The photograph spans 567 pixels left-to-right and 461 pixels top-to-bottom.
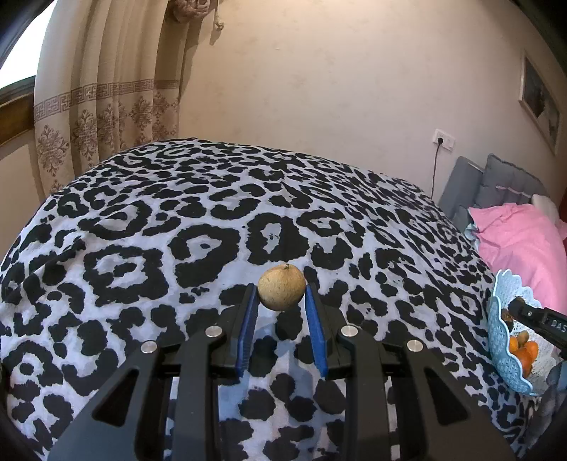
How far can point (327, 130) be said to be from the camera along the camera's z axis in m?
1.023

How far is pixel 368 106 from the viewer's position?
928 millimetres

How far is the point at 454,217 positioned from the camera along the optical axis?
1030mm

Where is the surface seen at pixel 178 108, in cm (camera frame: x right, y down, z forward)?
(-56.2, -68.4, 95.3)

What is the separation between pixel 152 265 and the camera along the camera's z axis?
0.172 m

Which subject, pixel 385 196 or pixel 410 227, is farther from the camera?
pixel 385 196

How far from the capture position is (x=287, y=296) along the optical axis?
112 mm

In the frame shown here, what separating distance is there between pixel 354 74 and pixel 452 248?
3.239 ft

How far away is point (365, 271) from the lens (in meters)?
0.221

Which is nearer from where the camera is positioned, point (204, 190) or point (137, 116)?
point (204, 190)

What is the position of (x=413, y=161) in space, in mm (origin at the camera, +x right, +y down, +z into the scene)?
(778, -426, 1063)

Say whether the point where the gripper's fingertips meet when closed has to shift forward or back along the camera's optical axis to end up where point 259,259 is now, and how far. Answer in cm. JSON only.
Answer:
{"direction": "forward", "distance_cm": 7.6}

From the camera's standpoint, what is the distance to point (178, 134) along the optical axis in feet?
3.478

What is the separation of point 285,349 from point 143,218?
0.199 metres

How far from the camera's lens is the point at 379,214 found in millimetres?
323

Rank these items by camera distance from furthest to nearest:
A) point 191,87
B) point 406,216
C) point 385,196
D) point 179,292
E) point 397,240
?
point 191,87, point 385,196, point 406,216, point 397,240, point 179,292

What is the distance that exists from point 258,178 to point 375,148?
0.985 m

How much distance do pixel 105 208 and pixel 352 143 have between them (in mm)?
1129

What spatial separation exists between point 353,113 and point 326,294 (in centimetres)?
107.5

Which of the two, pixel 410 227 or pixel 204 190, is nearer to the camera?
pixel 204 190

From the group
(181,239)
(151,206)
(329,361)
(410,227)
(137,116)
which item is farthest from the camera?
(137,116)

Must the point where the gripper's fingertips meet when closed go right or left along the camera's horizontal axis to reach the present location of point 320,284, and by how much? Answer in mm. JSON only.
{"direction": "right", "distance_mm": 37}

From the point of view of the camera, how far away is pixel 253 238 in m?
0.225

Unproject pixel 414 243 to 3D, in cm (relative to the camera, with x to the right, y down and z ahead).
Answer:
(19.5, 1.4, 27.8)

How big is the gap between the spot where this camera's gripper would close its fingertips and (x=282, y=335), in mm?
48

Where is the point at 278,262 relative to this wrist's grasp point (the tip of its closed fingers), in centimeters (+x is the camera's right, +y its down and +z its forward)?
(-0.2, -0.7, 7.7)

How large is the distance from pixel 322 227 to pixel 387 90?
1081 millimetres
